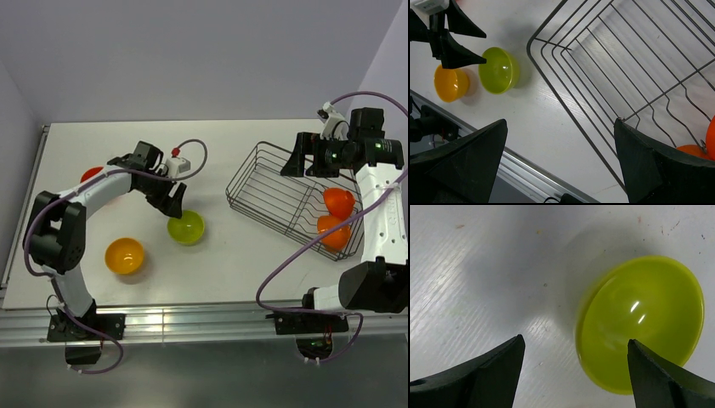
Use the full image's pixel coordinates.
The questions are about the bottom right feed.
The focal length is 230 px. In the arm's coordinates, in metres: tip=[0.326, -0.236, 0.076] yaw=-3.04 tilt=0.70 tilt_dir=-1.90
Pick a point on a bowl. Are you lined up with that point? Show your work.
Bowl: pixel (644, 320)
Going straight down, the gripper lands at: (555, 317)
Error right in the picture ≈ 0.083 m
Error up in the picture ≈ -0.004 m
Picture right, in the arm's axes = (cos(yaw), sin(yaw)) = (cos(-3.04), sin(-3.04)) = (-0.995, -0.101)
Picture up, in the arm's axes = (-sin(yaw), cos(yaw)) = (0.101, -0.995)
Move = error right × picture right + error up × picture up = 0.083 × (-0.995, -0.101) + (-0.004) × (0.101, -0.995) = (-0.083, -0.004) m
New position = tip + move = (0.326, -0.236) + (-0.083, -0.004) = (0.243, -0.240) m
Distance to move = √((-0.083)² + (-0.004)²) = 0.083 m
Lined up (within 0.02 m)? 0.083 ≥ 0.02, so no
